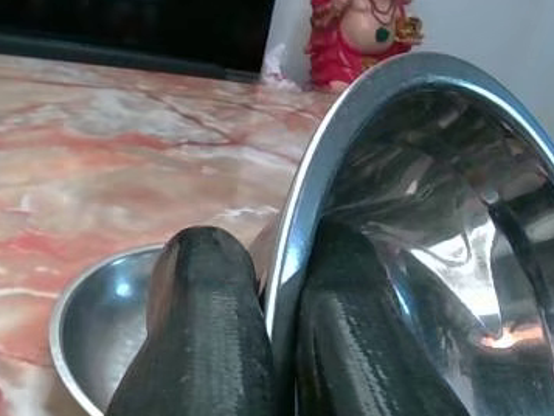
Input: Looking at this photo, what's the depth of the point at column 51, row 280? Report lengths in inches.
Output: 15.3
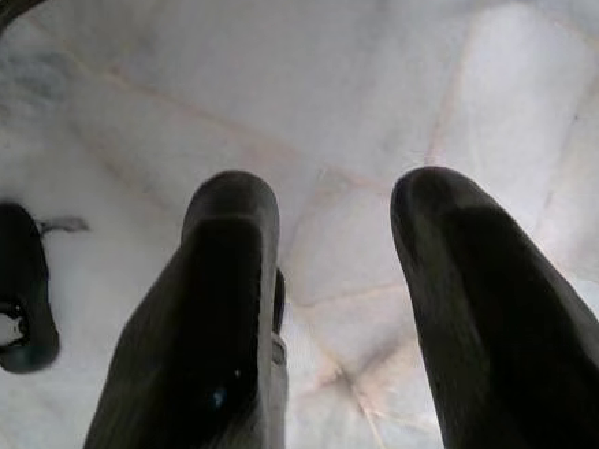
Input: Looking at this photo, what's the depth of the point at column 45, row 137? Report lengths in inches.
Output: 25.5
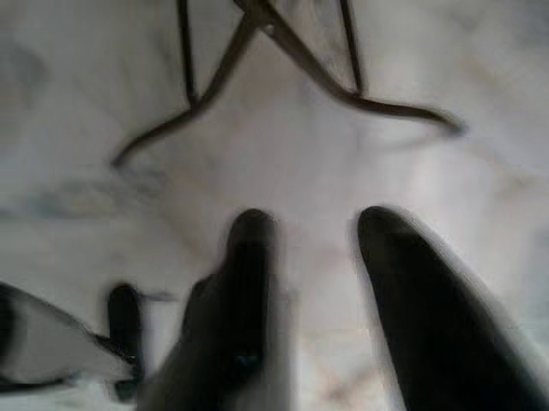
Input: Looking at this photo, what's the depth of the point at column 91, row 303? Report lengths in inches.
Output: 24.5
